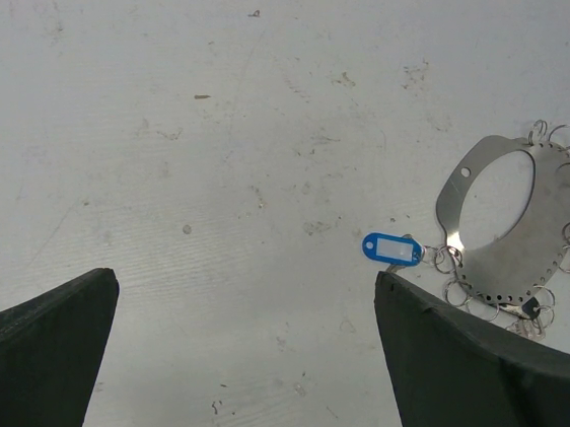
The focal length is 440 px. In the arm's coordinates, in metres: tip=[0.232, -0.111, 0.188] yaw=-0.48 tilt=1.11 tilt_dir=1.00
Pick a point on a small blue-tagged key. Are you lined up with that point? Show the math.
Small blue-tagged key: pixel (397, 251)
Going straight down, the gripper lands at: (212, 303)
Error right in the picture ~ 0.146 m
Error up in the picture ~ 0.044 m
Picture right, in the arm's axes = (cos(yaw), sin(yaw)) = (cos(-0.48), sin(-0.48)) = (0.887, -0.462)
Picture up, in the arm's axes = (-sin(yaw), cos(yaw)) = (0.462, 0.887)
Move = error right * picture right + error up * picture up = 0.146 * (0.887, -0.462) + 0.044 * (0.462, 0.887) = (0.150, -0.028) m
New position = tip + move = (0.232, -0.111) + (0.150, -0.028) = (0.382, -0.139) m
Length of the move = sqrt(0.150**2 + (-0.028)**2) = 0.153 m
Lined up (within 0.02 m)? 0.153 >= 0.02, so no
